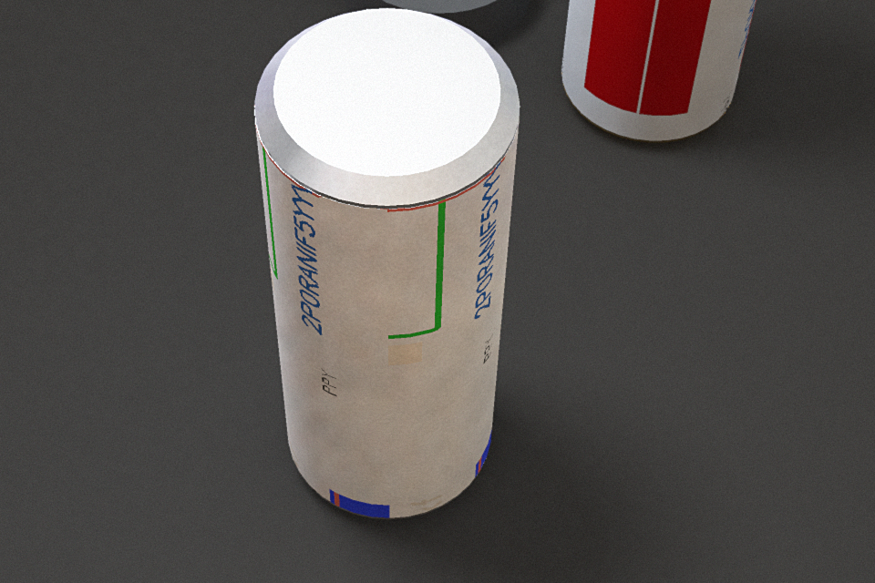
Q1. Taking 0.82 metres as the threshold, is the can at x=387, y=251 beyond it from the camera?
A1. nope

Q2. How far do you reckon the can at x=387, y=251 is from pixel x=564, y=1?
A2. 0.229 metres

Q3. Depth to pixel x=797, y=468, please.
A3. 0.434 metres

